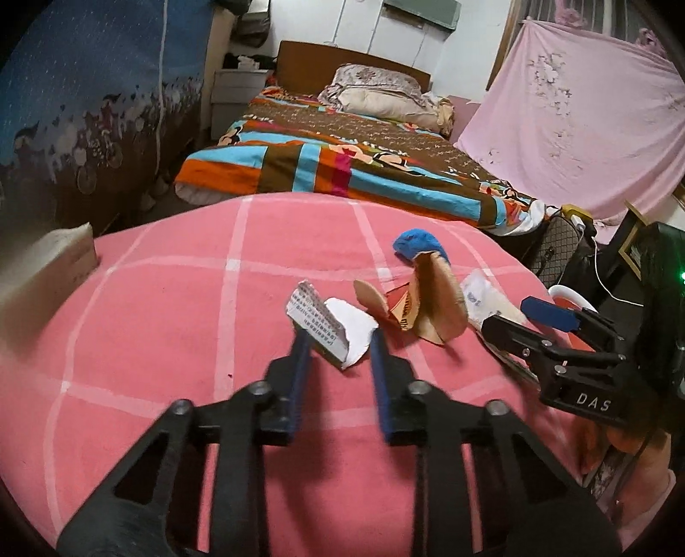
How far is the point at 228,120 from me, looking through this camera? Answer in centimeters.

165.5 cm

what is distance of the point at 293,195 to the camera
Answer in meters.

0.262 m

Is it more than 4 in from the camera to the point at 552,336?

Yep

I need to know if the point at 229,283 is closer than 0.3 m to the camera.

Yep

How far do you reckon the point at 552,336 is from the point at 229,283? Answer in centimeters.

27.0 cm

